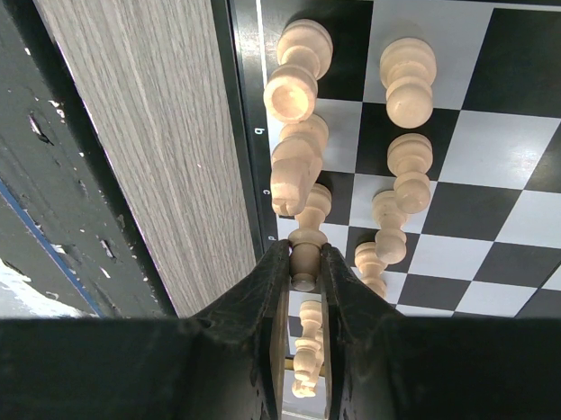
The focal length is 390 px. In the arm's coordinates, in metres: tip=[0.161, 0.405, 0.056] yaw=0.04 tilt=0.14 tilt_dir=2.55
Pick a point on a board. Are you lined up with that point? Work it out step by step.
Board: pixel (550, 235)
Spot straight below the gripper: (304, 249)
Gap right in the picture ≈ 0.100 m
Gap up in the picture ≈ -0.004 m
Picture right, in the arm's axes = (cos(yaw), sin(yaw)) = (cos(0.04), sin(0.04)) = (0.999, 0.040)
Picture up, in the arm's axes = (-sin(yaw), cos(yaw)) = (-0.040, 0.999)
Move = gap right * picture right + gap up * picture up = 0.100 * (0.999, 0.040) + (-0.004) * (-0.040, 0.999) = (0.100, 0.000) m
Goal = tip + move = (0.161, 0.405) + (0.100, 0.000) = (0.261, 0.405) m
Distance to move = sqrt(0.100^2 + 0.000^2) = 0.100 m
Lined up (within 0.02 m)? 0.100 >= 0.02, so no
